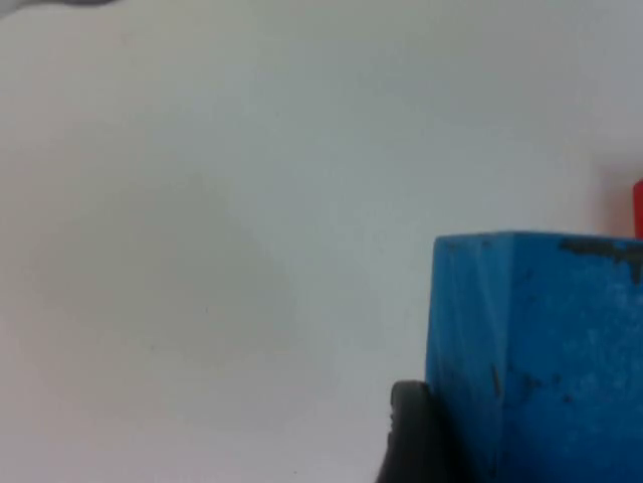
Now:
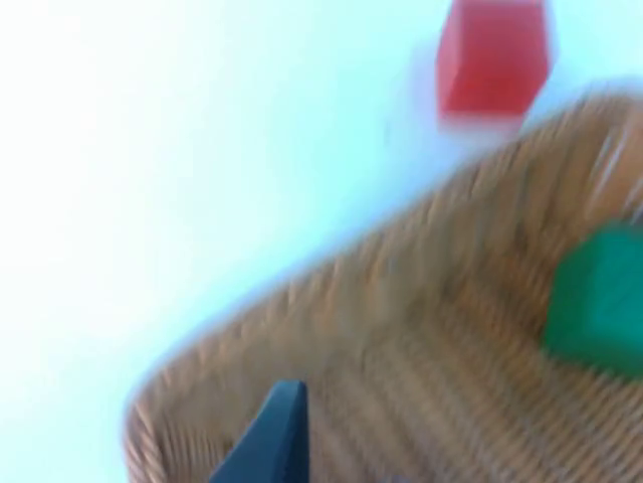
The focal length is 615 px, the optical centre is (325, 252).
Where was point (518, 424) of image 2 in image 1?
out of view
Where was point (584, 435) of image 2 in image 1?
out of view
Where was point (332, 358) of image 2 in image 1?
out of view
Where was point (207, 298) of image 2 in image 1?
out of view
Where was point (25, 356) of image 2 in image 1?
out of view
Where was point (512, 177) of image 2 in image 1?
out of view
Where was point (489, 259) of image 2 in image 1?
out of view
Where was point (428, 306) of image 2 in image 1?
out of view
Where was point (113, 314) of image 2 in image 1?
out of view
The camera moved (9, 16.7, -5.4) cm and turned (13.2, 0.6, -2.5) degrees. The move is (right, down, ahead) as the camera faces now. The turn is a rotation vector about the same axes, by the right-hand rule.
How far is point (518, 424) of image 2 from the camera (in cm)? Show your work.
In image 1: out of view, so can't triangulate
Estimated depth: about 29.5 cm
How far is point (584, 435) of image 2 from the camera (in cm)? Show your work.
In image 1: out of view, so can't triangulate
Estimated depth: about 29.5 cm
